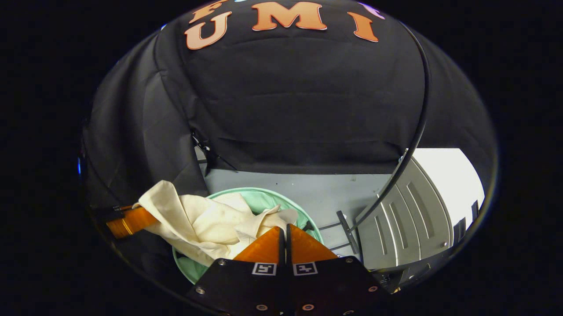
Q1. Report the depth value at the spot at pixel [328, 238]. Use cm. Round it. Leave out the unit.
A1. 63

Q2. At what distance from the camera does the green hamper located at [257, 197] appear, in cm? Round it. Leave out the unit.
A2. 35

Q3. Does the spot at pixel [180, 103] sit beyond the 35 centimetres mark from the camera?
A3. Yes.

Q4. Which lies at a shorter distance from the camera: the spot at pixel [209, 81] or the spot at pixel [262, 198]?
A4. spot at pixel [262, 198]

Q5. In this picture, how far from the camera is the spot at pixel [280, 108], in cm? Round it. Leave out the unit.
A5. 70

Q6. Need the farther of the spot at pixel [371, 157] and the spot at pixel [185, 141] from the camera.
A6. spot at pixel [371, 157]

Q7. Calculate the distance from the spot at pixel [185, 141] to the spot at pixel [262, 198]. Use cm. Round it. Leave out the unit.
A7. 70

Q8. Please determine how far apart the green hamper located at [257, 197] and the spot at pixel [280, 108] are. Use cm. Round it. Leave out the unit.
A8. 56

